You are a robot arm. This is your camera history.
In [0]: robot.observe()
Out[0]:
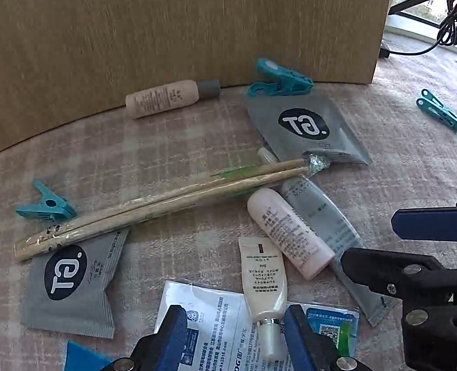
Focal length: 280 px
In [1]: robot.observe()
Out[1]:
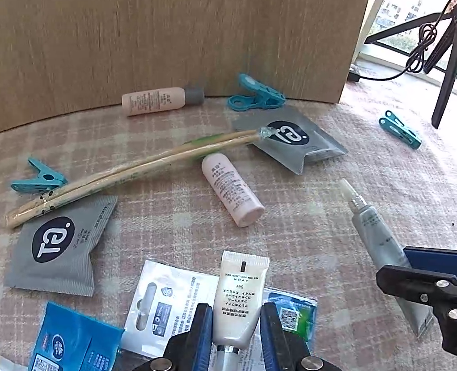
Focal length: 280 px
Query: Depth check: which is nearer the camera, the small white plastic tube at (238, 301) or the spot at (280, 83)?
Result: the small white plastic tube at (238, 301)
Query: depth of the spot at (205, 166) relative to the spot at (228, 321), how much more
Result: 0.080 meters
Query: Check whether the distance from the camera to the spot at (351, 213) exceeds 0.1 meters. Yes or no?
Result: yes
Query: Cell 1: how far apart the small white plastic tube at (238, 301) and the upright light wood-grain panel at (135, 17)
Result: 0.219 meters
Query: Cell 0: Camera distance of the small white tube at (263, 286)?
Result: 0.127 meters
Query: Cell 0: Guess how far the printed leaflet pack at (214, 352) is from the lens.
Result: 0.115 meters
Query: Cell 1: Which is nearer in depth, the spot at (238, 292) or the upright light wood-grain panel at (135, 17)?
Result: the spot at (238, 292)
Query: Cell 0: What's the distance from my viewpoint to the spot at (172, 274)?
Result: 0.143 meters
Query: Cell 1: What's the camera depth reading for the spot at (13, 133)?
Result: 0.215 meters
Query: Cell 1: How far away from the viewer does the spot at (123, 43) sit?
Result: 0.198 meters
